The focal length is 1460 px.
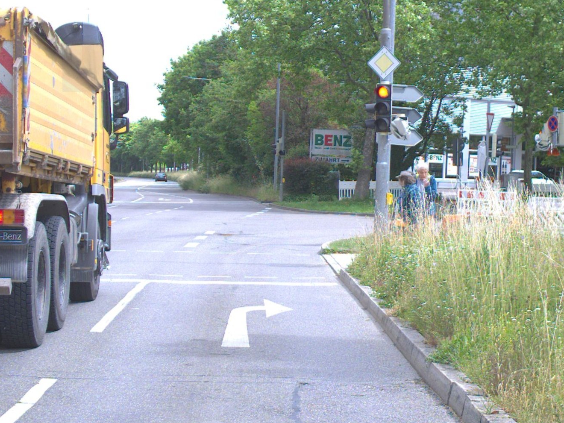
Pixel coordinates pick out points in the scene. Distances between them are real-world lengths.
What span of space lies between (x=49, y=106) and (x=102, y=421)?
343cm

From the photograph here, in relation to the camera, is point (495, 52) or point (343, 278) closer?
point (343, 278)

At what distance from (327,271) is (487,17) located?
4726cm

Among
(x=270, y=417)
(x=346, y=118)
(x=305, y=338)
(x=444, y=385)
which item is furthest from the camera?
(x=346, y=118)

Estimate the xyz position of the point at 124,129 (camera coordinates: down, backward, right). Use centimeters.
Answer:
(-100, -1796, -193)

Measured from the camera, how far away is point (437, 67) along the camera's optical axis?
6069 cm

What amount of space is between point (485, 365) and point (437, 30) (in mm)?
47369

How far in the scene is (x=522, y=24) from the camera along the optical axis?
62.4 meters

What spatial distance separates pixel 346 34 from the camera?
59.5 meters

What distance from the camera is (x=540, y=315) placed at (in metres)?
11.4

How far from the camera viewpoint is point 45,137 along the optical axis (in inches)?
458

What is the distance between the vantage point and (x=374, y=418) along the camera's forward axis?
9229mm

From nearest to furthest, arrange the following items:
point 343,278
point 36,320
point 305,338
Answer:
point 36,320 → point 305,338 → point 343,278

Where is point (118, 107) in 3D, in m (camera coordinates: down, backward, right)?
(-1.27, -18.02, -2.02)

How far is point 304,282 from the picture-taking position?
2157 centimetres

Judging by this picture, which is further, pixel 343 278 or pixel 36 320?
pixel 343 278

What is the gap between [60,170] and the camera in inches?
517

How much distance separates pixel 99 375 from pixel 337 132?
2421 inches

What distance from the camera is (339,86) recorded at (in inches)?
3002

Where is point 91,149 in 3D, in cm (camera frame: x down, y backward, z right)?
(-62, -1469, -191)

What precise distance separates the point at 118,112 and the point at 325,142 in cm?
5438

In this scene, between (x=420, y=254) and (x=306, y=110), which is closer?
(x=420, y=254)

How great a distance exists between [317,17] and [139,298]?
4597 cm
